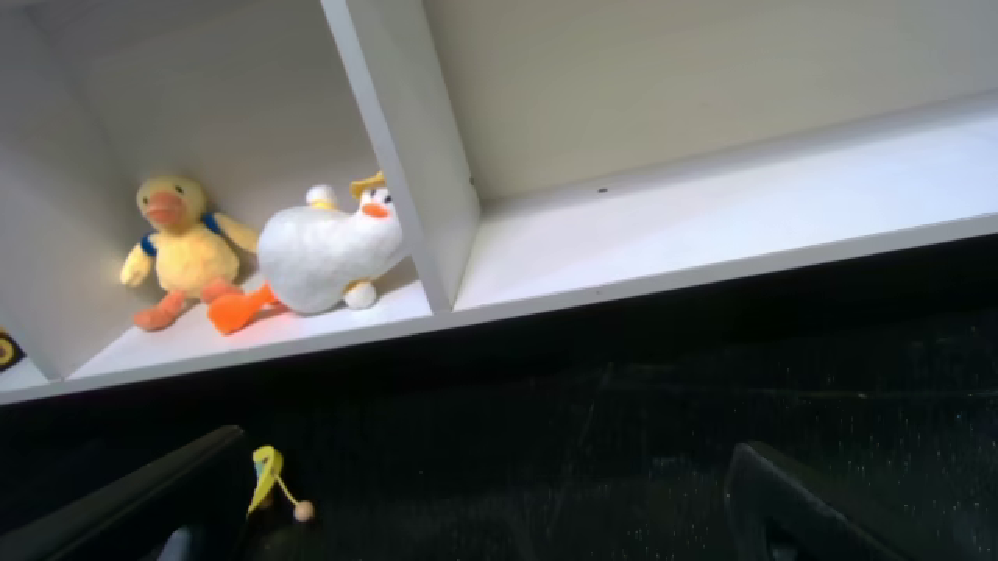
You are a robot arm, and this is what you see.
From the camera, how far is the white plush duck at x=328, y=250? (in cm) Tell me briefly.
Roughly 34 cm from the viewpoint.

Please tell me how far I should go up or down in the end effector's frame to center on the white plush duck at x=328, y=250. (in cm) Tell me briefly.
It's 7 cm down.

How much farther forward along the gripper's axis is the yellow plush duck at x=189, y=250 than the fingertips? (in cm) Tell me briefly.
Estimated 32 cm.

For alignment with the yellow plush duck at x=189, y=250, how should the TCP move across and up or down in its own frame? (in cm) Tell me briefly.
The gripper should go 27 cm left and 10 cm down.

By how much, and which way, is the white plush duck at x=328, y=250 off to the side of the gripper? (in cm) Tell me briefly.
It's 12 cm left.

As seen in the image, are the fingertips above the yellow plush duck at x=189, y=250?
No.

